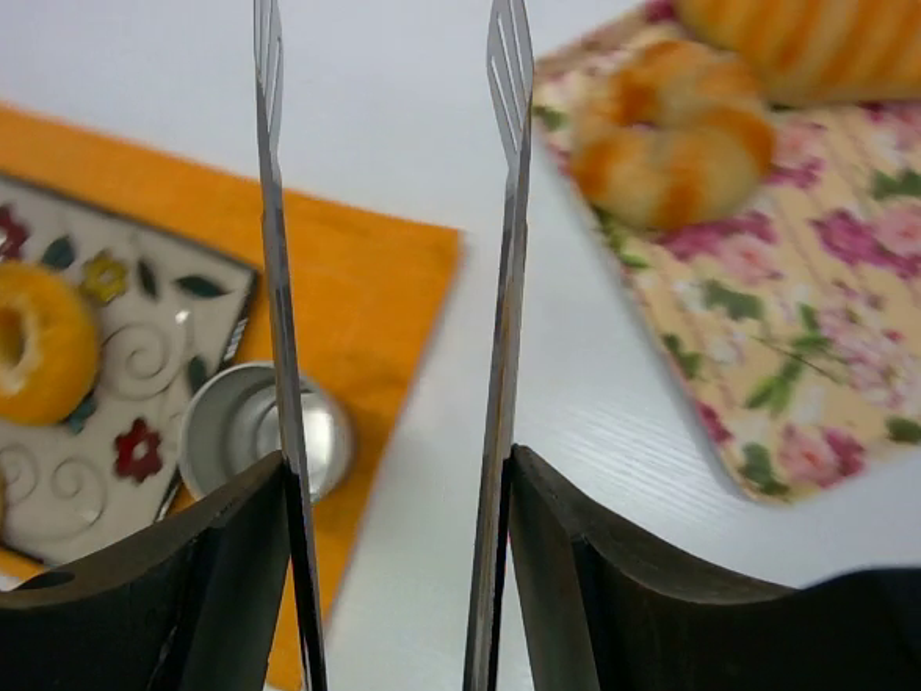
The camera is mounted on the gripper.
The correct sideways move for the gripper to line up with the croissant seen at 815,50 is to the right.
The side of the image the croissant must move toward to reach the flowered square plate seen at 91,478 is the left.
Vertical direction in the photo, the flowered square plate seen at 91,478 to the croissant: up.
